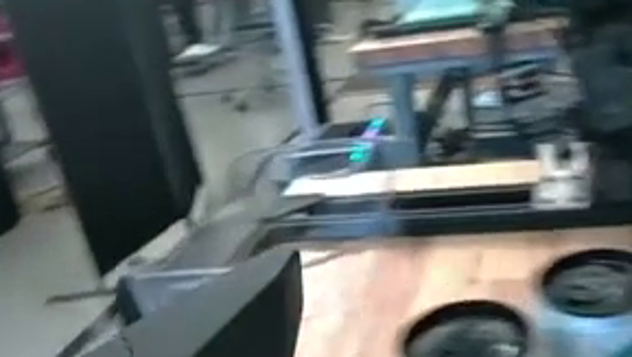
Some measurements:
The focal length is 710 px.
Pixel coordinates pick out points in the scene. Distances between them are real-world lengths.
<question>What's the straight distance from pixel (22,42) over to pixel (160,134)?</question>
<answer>Looks like 0.7 m.</answer>
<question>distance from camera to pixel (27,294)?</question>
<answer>I'd say 3.0 m.</answer>
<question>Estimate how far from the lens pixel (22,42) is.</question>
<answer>Depth: 2.6 m.</answer>
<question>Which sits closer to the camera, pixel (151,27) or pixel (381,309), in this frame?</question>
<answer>That would be pixel (381,309).</answer>
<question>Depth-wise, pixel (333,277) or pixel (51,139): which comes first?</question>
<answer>Looks like pixel (333,277).</answer>
